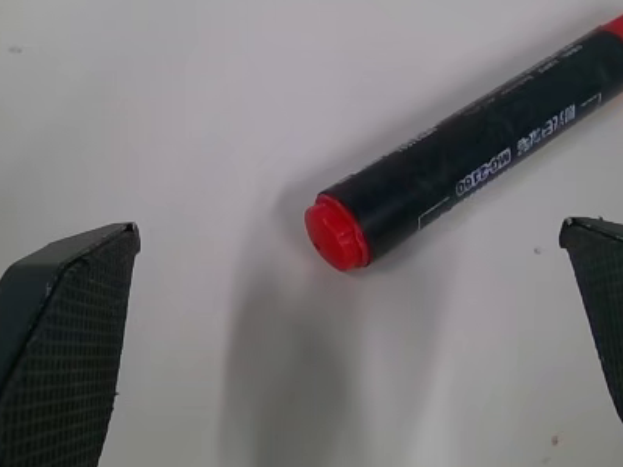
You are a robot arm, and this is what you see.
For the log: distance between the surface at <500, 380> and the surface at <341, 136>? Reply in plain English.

Straight-line distance, the surface at <500, 380> to the surface at <341, 136>: 6.9 centimetres.

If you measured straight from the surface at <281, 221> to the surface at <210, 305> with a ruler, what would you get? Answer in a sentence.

The surface at <281, 221> and the surface at <210, 305> are 2.6 centimetres apart.

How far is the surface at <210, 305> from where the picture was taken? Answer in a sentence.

The image puts the surface at <210, 305> at a depth of 13.3 centimetres.

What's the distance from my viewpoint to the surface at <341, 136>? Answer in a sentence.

The z-distance from the camera to the surface at <341, 136> is 15.7 centimetres.

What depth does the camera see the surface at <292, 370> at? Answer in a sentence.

Looking through the camera, the surface at <292, 370> is about 12.8 centimetres away.

